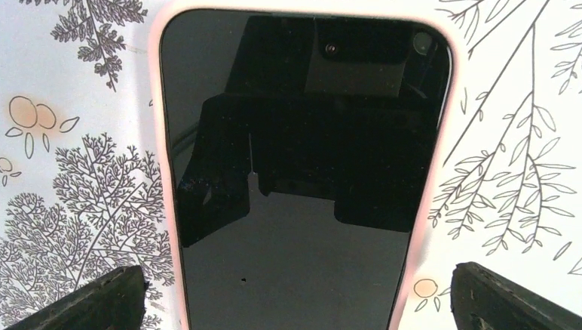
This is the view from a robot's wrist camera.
<question>What's the spatial distance between point (448, 148) and point (521, 140) (mm)?</question>
<answer>19</answer>
<question>Camera-to-pale pink case at (301, 134) range (mm)?</question>
<answer>92</answer>
